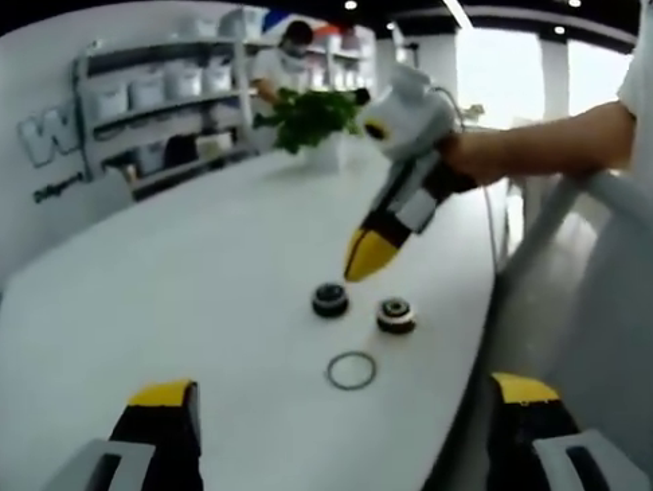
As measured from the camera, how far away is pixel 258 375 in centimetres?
24.7

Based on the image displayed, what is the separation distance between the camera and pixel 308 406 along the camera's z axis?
0.701 feet

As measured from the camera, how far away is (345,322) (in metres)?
0.304

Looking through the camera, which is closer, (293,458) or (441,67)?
(293,458)

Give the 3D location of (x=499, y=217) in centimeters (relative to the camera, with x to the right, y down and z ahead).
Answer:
(34.6, -5.8, 50.0)

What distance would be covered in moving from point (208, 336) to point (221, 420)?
0.115 m

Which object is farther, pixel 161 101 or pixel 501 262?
pixel 161 101

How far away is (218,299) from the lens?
36.4 centimetres

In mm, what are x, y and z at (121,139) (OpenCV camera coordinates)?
(-1814, -938, 1923)

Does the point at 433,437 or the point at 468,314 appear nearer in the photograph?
the point at 433,437

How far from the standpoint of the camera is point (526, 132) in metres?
0.225

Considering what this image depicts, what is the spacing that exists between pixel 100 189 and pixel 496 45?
212.29 inches

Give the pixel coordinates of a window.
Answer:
(504, 66)

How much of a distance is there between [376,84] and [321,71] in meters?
1.539

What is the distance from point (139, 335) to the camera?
0.304 m

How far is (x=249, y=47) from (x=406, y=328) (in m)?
2.920

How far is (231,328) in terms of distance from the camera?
31.1cm

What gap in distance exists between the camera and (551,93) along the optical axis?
304.4 cm
